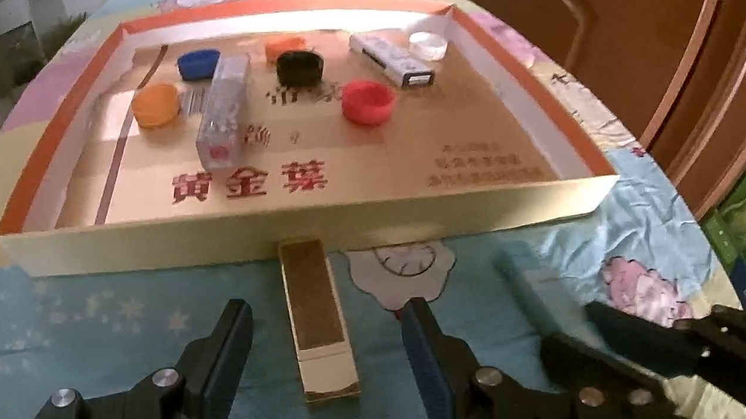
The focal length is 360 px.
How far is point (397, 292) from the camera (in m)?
0.14
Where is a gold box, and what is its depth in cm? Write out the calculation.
Location: (318, 323)
Endpoints: (291, 327), (342, 315)
Size in the image = sqrt((342 - 291)^2 + (327 - 315)^2) = 52 px
True size ≈ 1.7 cm
Depth = focal length * true size / size in the image = 360 * 1.7 / 52 = 11.8 cm
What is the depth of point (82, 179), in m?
0.17
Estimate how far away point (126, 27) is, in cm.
24.5
